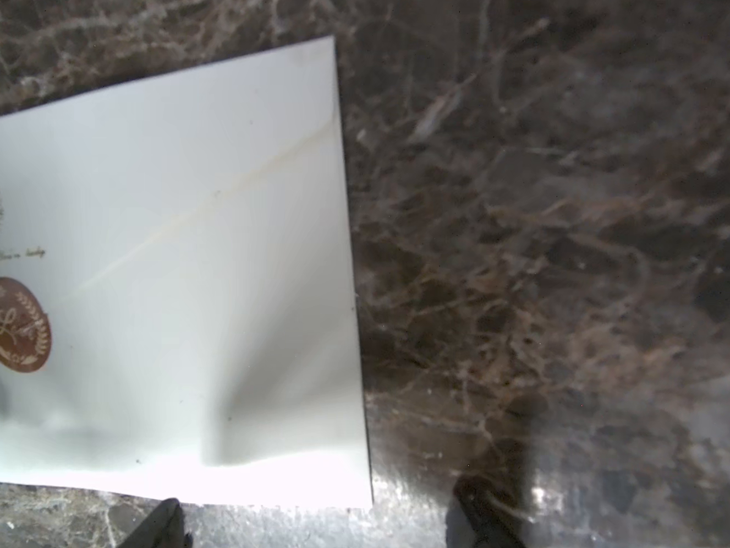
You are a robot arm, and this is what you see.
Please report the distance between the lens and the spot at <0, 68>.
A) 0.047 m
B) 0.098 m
B)
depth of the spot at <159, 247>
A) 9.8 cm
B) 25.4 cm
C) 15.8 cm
A)
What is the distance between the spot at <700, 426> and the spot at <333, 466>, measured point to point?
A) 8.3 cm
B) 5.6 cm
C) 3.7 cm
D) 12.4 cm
A)
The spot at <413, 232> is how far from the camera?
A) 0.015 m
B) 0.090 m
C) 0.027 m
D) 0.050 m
B)
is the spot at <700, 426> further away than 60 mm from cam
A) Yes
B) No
A)
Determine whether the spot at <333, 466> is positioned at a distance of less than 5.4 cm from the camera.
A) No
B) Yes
A)
